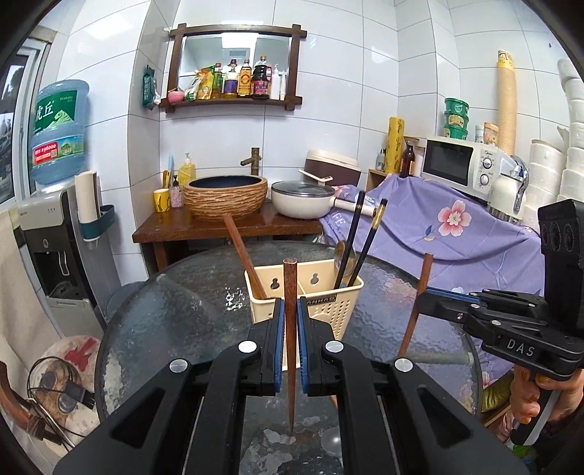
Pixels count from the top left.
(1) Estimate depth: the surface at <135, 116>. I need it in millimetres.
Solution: 649
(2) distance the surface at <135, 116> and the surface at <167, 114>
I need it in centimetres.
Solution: 33.4
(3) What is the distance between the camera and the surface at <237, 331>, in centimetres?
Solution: 38.5
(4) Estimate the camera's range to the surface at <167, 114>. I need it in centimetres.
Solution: 93.0
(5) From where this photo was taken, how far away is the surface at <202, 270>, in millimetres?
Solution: 560
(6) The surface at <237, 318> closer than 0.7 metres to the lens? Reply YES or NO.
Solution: YES
